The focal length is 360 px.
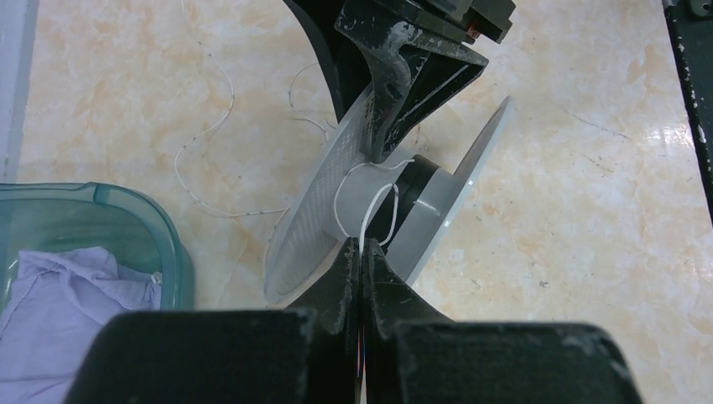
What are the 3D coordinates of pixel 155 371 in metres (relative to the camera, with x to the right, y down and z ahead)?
(-0.018, 0.015, 0.031)

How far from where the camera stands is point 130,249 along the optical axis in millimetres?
365

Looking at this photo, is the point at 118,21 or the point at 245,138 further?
the point at 118,21

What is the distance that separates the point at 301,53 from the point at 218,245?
0.222m

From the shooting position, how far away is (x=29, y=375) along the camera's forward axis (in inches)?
10.31

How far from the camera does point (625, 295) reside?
336mm

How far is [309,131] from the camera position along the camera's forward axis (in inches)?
14.94

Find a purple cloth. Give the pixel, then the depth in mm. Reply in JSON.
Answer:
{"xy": [67, 295], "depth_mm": 292}

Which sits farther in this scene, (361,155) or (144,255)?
(144,255)

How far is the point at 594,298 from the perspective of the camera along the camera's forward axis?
1.105 ft

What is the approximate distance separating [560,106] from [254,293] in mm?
362

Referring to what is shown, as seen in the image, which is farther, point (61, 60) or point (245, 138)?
point (61, 60)

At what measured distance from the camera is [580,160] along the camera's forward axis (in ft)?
1.184

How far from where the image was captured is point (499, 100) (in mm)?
376

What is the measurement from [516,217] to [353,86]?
9.46 inches

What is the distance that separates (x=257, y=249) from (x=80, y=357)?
0.518 ft

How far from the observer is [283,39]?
401 mm

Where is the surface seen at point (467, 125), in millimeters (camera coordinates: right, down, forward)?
(107, -78, 373)
